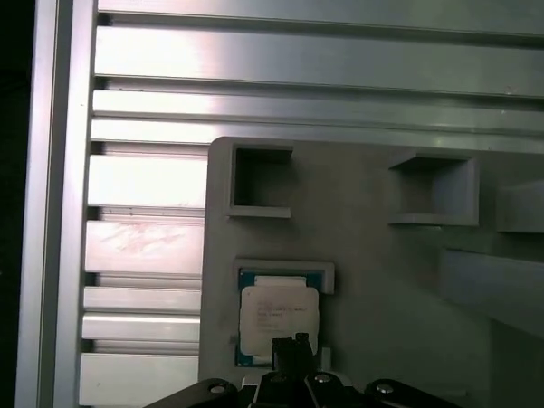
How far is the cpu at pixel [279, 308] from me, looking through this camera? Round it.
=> about 8 in
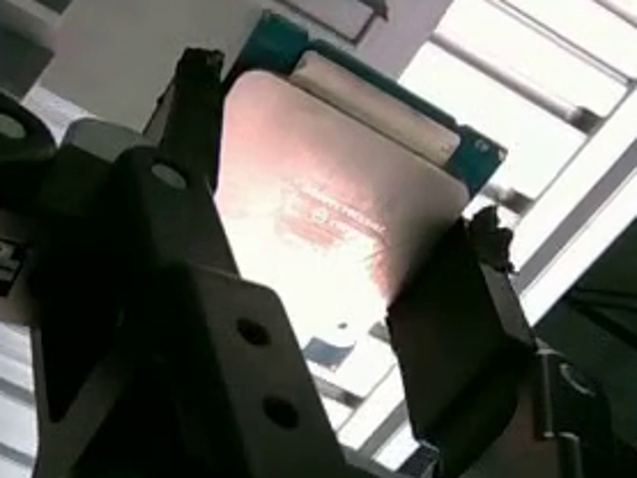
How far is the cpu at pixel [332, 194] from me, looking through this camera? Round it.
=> about 6 in
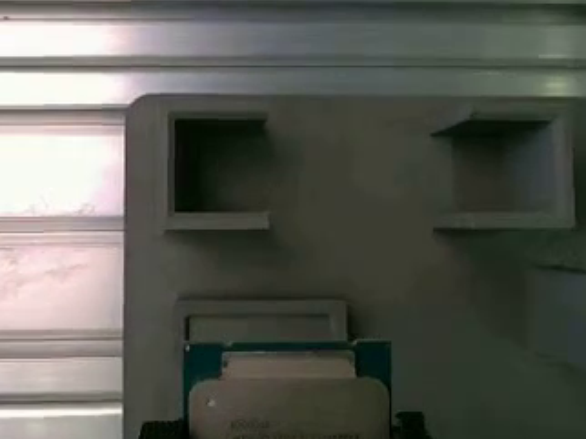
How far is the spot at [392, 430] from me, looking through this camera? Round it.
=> about 6 in
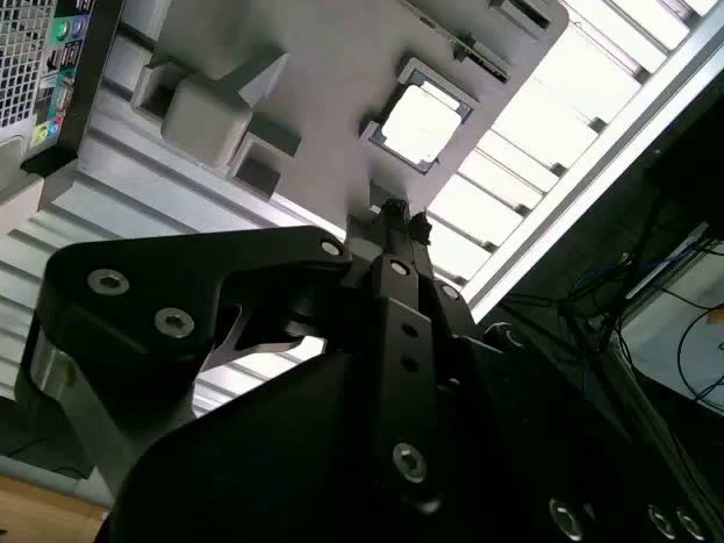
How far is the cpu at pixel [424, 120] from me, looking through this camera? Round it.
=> about 12 in
